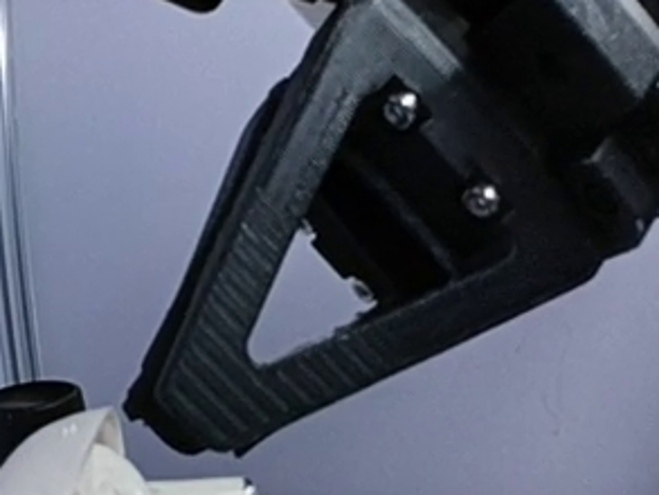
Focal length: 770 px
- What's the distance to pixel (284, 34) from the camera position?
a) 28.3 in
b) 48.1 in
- a
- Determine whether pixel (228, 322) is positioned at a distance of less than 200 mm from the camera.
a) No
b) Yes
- b
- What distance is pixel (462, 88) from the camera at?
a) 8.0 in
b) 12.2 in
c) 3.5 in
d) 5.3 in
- d
